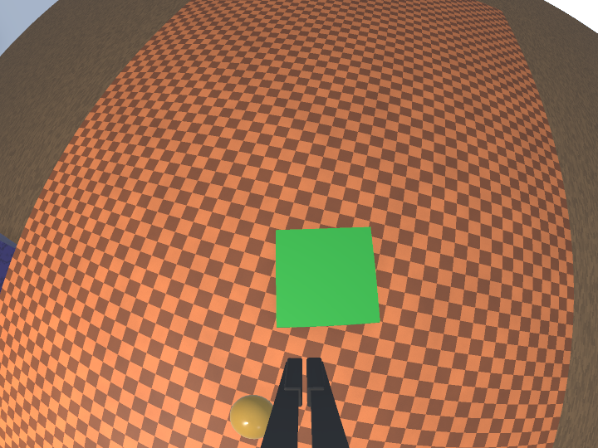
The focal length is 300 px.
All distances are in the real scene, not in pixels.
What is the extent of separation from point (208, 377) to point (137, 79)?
0.454 m

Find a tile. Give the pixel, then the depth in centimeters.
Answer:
[325,277], 27.7 centimeters

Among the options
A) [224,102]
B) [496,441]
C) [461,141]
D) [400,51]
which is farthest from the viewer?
[400,51]

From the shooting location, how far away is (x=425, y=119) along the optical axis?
358 mm

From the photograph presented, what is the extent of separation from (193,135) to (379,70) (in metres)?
0.281

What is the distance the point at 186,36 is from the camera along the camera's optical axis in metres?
0.451

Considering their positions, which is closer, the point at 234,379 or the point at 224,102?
the point at 234,379

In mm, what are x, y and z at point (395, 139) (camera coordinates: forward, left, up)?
(344, -118, 102)

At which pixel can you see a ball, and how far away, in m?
[251, 416], 0.199 m

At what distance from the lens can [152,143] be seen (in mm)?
351

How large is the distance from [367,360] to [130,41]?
2.375 m

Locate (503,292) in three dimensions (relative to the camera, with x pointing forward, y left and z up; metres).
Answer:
(0.268, -0.221, -0.074)

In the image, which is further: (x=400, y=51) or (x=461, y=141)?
(x=400, y=51)

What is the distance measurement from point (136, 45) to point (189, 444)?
88.61 inches

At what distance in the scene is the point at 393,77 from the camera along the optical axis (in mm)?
390

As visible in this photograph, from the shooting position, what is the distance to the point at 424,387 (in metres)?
0.237

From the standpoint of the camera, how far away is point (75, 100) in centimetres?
142.9

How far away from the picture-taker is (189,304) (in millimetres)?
273

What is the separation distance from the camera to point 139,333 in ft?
0.854
